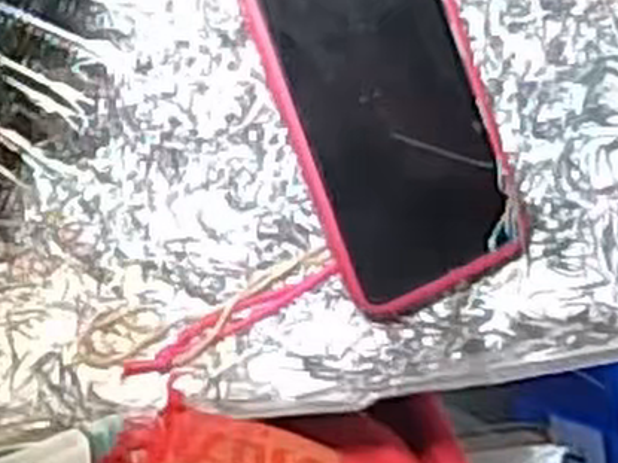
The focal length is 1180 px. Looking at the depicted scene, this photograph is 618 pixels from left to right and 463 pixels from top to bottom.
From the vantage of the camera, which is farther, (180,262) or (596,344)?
(596,344)

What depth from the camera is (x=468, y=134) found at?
454 mm

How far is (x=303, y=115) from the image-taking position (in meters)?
0.427

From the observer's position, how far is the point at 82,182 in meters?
0.426

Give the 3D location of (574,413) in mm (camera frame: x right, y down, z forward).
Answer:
(244, 168, 1125)

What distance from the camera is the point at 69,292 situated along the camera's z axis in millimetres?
430

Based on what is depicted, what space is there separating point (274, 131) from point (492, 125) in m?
0.085

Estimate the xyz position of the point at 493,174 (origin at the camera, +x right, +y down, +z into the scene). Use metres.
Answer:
(0.070, -0.022, 0.458)

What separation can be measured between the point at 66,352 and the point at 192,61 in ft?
0.381

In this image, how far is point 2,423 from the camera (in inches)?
16.75

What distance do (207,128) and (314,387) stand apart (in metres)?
0.107

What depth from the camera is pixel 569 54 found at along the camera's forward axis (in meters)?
0.478

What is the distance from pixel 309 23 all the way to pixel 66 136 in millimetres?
96

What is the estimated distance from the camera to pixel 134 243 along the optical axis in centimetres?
43.6

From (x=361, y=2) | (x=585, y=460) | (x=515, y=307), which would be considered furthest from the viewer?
(x=585, y=460)

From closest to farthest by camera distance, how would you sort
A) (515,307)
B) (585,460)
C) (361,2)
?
(361,2), (515,307), (585,460)

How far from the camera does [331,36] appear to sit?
427 millimetres

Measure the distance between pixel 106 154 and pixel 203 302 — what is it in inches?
2.63

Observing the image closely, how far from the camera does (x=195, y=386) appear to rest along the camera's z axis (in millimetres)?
442

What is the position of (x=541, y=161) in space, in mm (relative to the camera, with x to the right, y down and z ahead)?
(92, -28, 478)

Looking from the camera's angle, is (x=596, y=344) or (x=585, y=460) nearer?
(x=596, y=344)

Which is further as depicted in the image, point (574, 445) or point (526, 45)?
point (574, 445)

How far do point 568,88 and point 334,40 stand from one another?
0.351 ft
